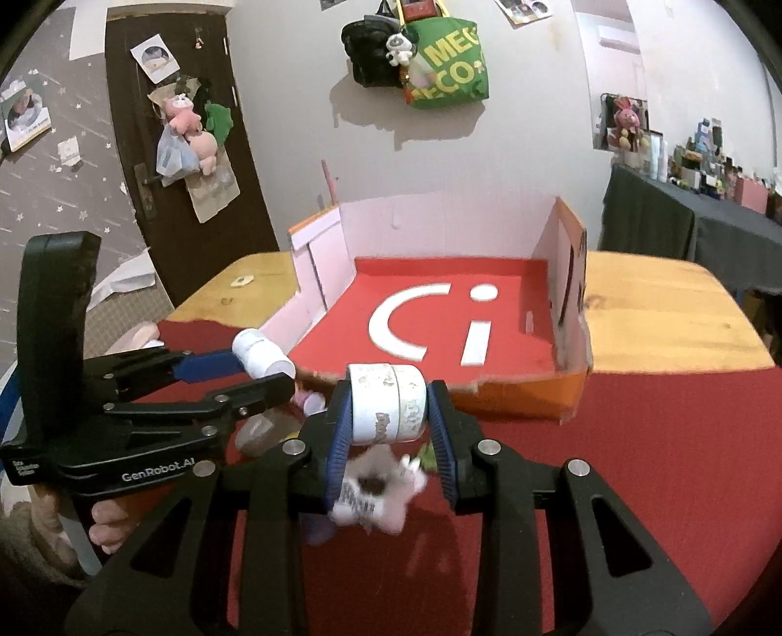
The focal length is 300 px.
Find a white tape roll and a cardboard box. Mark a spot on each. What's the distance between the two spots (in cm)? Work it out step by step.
White tape roll: at (376, 394), depth ≈ 10.9 cm
Cardboard box: at (362, 252), depth ≈ 40.9 cm
Offset across the image ≈ 11.6 cm
Depth offset = 40.9 − 10.9 = 30.0 cm
Distance = √(offset across the image² + depth offset²) = √(11.6² + 30.0²) = 32.2 cm
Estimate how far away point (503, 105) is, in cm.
96.5
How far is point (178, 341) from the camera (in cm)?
38.1
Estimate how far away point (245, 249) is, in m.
1.547
